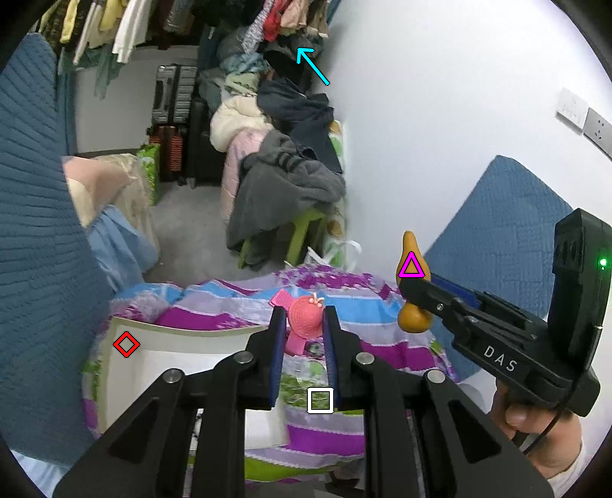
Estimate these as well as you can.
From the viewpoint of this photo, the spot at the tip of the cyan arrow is 1.00 meters away.
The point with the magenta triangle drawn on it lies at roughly 0.17 meters from the camera.
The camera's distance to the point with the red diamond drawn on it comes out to 0.29 meters.
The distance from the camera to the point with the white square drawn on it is 0.36 meters.
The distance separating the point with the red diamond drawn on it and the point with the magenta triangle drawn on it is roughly 0.42 meters.
